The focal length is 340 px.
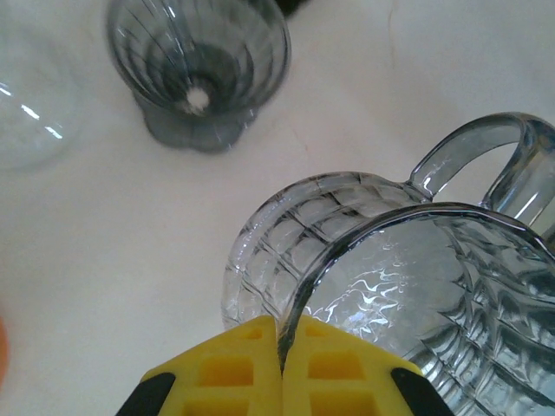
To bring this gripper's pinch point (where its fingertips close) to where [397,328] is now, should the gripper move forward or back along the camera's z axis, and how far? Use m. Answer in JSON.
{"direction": "forward", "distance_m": 0.052}

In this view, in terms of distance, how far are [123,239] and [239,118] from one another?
127 mm

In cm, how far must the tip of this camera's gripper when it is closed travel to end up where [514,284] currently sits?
9.0

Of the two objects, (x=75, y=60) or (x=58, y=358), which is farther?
(x=75, y=60)

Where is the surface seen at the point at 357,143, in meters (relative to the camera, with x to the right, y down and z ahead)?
(0.071, -0.057, 0.305)

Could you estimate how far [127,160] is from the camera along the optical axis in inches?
9.93

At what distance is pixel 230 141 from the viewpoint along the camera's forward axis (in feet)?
0.873

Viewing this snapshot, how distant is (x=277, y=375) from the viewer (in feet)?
0.204

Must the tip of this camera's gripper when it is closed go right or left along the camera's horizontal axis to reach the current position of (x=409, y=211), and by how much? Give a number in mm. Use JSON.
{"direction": "right", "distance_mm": 34}

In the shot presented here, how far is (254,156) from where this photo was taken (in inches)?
10.95

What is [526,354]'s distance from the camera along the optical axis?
0.404 feet

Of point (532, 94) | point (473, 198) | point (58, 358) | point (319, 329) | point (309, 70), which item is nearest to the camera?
point (319, 329)

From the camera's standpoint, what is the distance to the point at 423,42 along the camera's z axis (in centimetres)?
34.3

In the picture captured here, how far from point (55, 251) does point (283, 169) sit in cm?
17.6

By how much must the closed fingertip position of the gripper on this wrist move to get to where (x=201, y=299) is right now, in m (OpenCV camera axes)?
(-0.058, 0.033, 0.158)

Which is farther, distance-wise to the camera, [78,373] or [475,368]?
[78,373]

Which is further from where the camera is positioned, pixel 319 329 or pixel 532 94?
pixel 532 94

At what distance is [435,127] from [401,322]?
24.7cm

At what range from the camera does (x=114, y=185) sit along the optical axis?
0.811ft

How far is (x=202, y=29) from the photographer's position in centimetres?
23.2

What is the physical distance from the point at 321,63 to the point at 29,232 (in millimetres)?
267

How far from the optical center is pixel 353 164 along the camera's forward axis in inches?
11.85

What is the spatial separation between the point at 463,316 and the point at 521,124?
7.6 cm

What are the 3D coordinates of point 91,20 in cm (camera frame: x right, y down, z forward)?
(-14.4, -14.4, 26.0)

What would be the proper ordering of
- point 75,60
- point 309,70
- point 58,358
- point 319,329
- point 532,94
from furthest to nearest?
point 532,94 → point 309,70 → point 75,60 → point 58,358 → point 319,329

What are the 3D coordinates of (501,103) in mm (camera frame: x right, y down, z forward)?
(237, -110, 358)

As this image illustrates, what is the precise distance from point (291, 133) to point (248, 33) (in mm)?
86
